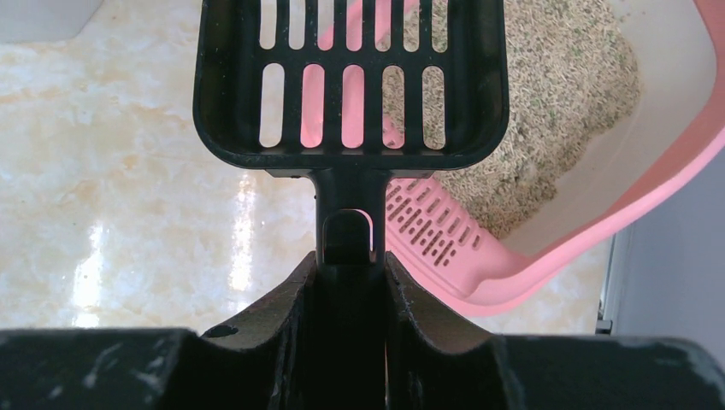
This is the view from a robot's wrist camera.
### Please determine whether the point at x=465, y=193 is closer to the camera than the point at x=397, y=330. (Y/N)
N

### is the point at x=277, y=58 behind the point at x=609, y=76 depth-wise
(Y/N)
N

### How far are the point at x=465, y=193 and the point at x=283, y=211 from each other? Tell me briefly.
Estimated: 186 millimetres.

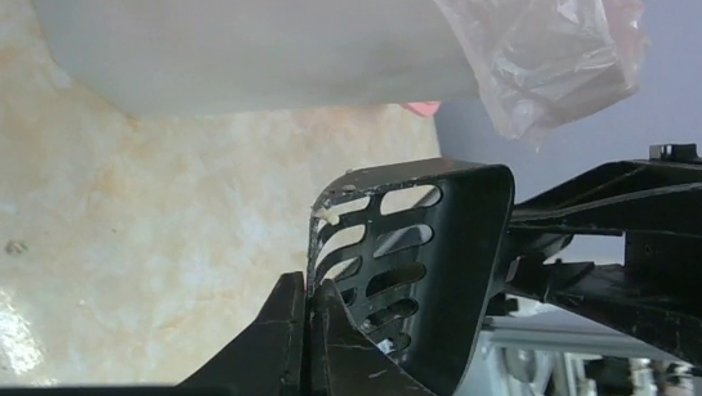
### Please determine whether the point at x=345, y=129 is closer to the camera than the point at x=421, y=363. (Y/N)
N

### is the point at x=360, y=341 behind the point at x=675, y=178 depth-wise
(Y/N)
N

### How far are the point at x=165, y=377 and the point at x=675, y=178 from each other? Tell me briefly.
Estimated: 324 millimetres.

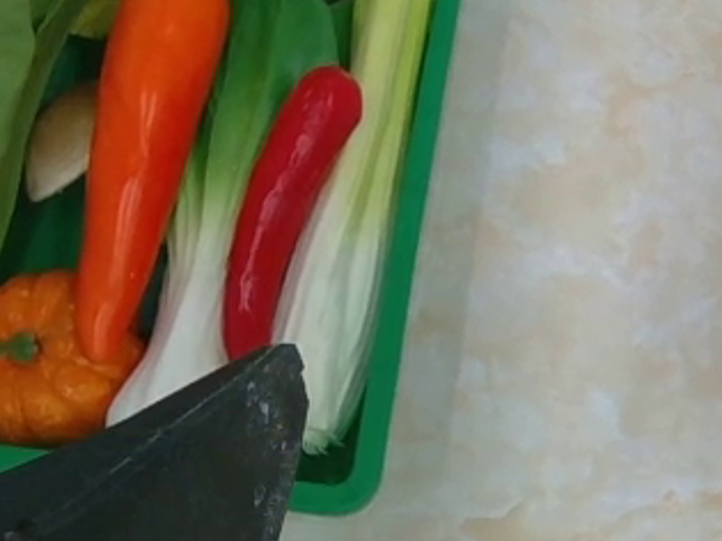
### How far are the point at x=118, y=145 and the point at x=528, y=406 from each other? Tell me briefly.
Estimated: 215 millimetres.

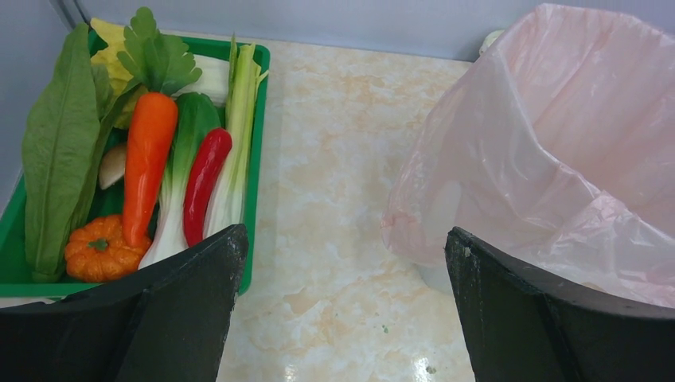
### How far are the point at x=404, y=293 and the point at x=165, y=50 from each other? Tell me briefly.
Estimated: 419 millimetres.

